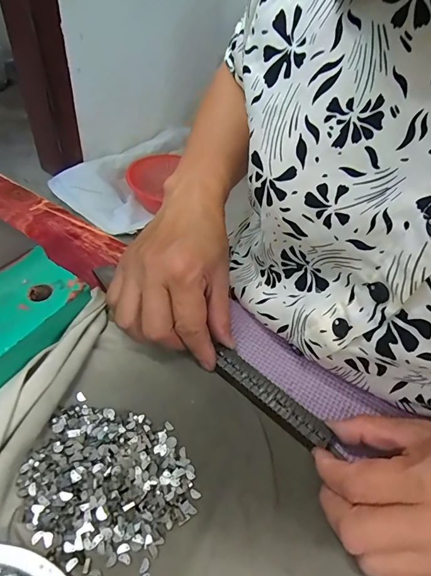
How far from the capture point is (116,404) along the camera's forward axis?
0.826 feet

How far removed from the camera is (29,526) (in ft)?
0.665

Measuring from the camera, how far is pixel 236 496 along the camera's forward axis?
22.2 centimetres

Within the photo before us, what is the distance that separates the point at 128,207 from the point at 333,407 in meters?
1.449

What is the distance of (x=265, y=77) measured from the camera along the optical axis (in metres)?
0.231

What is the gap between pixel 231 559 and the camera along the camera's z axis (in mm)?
202

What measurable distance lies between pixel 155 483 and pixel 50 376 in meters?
0.091

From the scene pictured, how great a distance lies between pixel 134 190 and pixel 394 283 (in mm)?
1484

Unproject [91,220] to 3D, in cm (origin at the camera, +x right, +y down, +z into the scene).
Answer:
(-51.0, -28.0, 152.6)

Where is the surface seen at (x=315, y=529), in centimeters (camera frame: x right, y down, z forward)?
(5.8, 13.8, 21.7)

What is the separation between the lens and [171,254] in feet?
0.778

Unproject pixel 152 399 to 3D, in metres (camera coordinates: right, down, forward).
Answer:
(-0.043, 0.076, 0.257)

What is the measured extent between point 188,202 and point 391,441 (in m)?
0.207

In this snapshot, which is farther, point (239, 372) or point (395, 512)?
point (239, 372)

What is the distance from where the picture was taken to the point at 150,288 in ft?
0.775

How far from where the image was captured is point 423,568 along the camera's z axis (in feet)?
0.610

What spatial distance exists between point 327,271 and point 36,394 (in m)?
0.198

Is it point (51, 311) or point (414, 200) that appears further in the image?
point (51, 311)

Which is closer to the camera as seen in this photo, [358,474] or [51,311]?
[358,474]

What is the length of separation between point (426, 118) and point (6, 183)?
0.415 m

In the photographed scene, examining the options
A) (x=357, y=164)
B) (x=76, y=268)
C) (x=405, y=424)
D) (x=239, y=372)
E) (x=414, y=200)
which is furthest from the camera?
(x=76, y=268)

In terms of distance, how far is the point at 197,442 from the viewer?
242 mm

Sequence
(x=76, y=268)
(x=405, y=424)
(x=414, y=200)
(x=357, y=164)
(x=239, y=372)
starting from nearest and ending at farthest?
(x=414, y=200)
(x=357, y=164)
(x=405, y=424)
(x=239, y=372)
(x=76, y=268)
